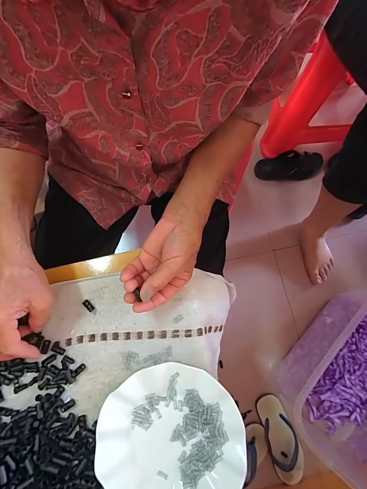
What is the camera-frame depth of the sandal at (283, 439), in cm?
75.1
